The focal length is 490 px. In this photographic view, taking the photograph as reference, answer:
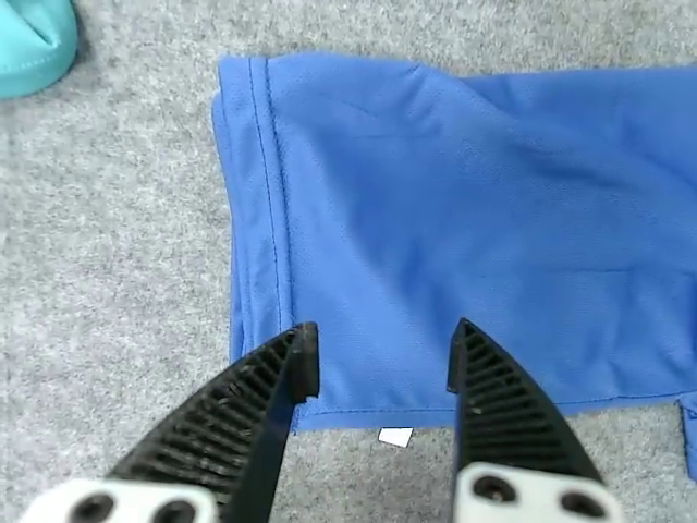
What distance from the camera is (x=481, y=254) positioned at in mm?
214

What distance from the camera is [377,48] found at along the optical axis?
201mm

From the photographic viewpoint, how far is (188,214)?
0.204 meters

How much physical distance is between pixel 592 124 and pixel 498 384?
153 mm

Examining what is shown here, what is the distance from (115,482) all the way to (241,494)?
0.019 meters

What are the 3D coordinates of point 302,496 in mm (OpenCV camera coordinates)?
(-16, 109, 225)

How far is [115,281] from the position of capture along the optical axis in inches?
8.11

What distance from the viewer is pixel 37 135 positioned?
0.196 meters

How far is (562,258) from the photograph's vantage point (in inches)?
8.56

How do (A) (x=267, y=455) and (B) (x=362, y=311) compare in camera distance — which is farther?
(B) (x=362, y=311)

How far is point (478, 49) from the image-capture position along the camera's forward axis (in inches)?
7.99

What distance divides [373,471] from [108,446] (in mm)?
117

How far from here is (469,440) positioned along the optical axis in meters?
0.086

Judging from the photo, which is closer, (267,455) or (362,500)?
(267,455)

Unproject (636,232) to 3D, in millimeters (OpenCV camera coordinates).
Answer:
(130, -10, 217)

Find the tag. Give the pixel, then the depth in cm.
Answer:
(394,437), 22.4 cm

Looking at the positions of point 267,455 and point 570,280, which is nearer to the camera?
point 267,455

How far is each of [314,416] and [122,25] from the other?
0.578 feet
